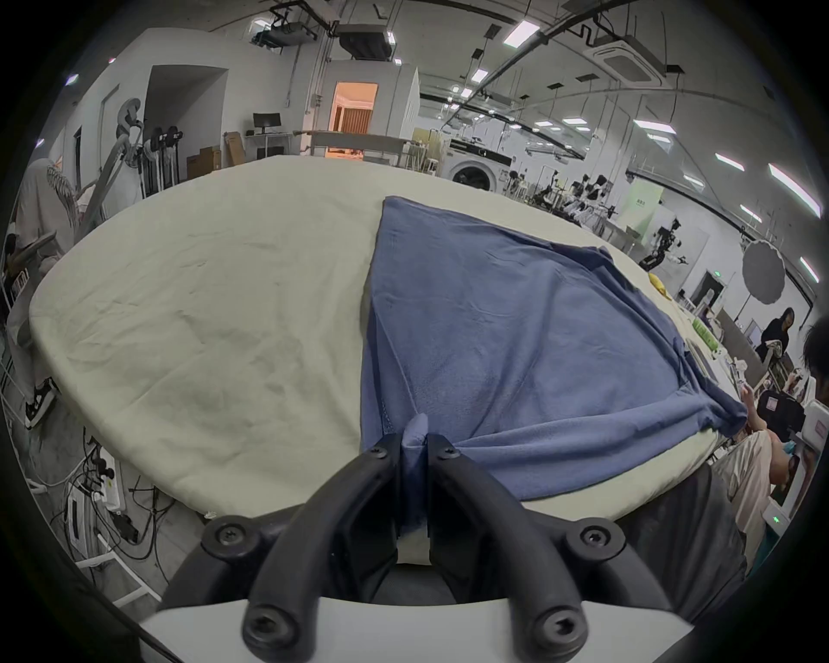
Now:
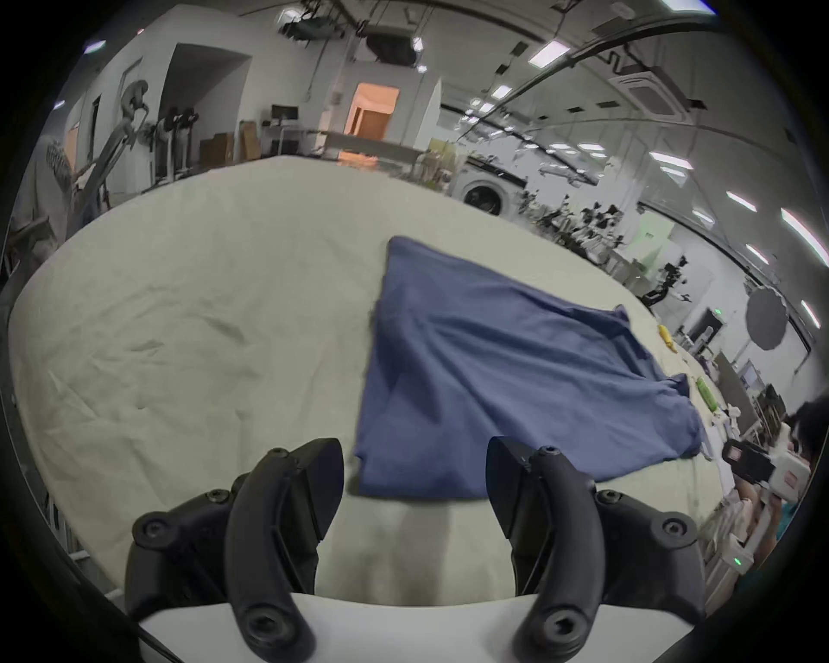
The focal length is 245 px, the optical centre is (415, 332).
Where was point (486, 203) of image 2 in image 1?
[474, 183]
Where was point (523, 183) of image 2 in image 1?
[509, 160]
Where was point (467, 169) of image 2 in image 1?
[452, 152]
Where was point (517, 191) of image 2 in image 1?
[503, 168]
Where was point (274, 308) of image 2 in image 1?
[298, 235]
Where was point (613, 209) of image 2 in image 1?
[602, 179]
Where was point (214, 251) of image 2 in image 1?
[241, 212]
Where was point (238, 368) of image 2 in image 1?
[275, 263]
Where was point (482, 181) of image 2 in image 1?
[467, 163]
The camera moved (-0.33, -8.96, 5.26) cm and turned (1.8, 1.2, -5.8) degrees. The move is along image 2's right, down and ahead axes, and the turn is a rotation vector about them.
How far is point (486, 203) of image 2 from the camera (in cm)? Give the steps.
In image 1: (474, 183)
Lens distortion: too large to triangulate
Estimated depth ~ 195.5 cm
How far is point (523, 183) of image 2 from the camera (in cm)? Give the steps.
In image 1: (509, 160)
Lens distortion: too large to triangulate
Estimated depth ~ 173.5 cm
